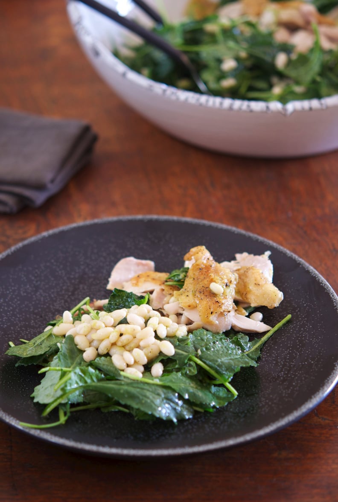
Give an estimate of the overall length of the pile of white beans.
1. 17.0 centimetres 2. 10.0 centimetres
2. 10.0 centimetres
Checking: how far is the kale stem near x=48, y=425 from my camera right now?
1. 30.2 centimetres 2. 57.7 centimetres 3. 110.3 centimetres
2. 57.7 centimetres
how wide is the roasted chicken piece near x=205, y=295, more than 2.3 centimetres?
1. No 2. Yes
2. Yes
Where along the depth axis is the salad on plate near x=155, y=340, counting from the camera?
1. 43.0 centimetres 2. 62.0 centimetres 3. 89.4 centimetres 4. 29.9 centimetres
2. 62.0 centimetres
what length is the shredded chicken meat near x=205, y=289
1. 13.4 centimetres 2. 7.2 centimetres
1. 13.4 centimetres
